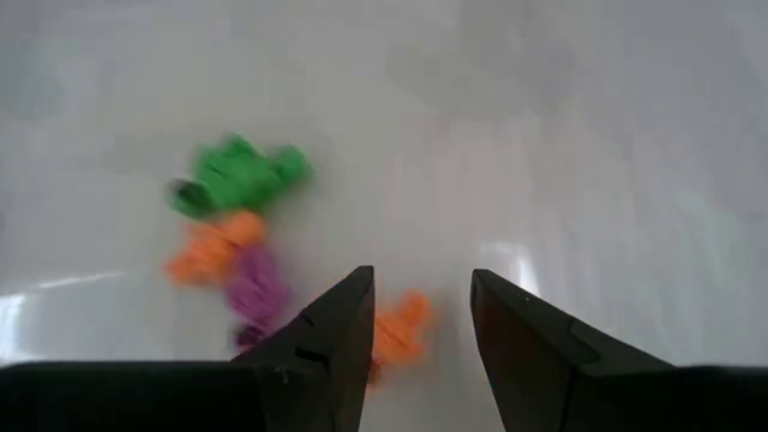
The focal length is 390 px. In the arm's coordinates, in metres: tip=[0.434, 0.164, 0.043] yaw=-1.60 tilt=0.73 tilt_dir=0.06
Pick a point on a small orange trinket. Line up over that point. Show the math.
Small orange trinket: pixel (396, 327)
Spot straight below the gripper: (421, 303)
Error right in the picture ≈ -0.009 m
Error up in the picture ≈ -0.008 m
Picture right, in the arm's axes = (cos(yaw), sin(yaw)) = (cos(-1.60), sin(-1.60)) = (-0.029, -1.000)
Picture up, in the arm's axes = (-sin(yaw), cos(yaw)) = (1.000, -0.029)
Move = error right × picture right + error up × picture up = -0.009 × (-0.029, -1.000) + (-0.008) × (1.000, -0.029) = (-0.008, 0.009) m
Goal = tip + move = (0.434, 0.164) + (-0.008, 0.009) = (0.426, 0.173) m
Distance to move = √((-0.008)² + 0.009²) = 0.012 m
Lined up already (within 0.02 m)? 0.012 < 0.02, so yes
